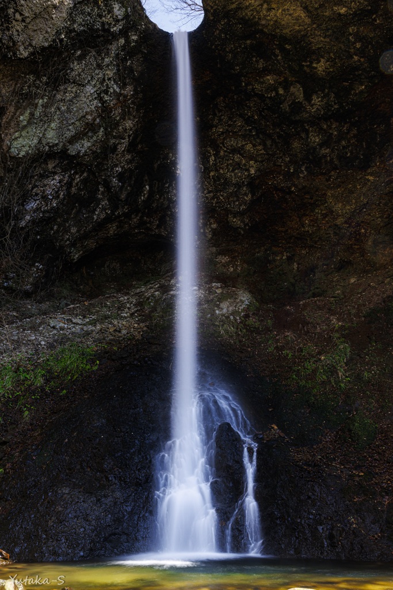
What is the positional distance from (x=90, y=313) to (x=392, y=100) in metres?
7.54

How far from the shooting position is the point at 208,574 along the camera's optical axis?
5016 mm

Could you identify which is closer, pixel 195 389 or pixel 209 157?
pixel 195 389

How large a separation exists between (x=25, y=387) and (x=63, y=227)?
341 cm

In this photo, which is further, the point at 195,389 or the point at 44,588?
the point at 195,389

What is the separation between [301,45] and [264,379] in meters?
6.33

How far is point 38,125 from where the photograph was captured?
8664mm

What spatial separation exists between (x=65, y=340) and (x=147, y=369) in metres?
1.78

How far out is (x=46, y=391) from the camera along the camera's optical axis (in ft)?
26.8

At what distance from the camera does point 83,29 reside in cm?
812

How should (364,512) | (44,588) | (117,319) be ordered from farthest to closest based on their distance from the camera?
(117,319) → (364,512) → (44,588)

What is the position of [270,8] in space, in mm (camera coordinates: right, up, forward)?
(1324, 5147, 8164)

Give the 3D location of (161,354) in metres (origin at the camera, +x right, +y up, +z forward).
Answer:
(-0.71, -1.22, 9.39)

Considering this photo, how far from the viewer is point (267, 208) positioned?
10562 mm

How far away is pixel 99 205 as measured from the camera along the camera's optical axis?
9719 mm

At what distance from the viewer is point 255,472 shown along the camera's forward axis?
6.94 m

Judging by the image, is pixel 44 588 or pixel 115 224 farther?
pixel 115 224

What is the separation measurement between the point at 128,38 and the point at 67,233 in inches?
156

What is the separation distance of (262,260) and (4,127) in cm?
626

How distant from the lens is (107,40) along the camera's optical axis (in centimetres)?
835

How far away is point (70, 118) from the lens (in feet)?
28.5

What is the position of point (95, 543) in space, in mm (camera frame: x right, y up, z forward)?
(-1356, -3337, 6117)

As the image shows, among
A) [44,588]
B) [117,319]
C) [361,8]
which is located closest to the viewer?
[44,588]
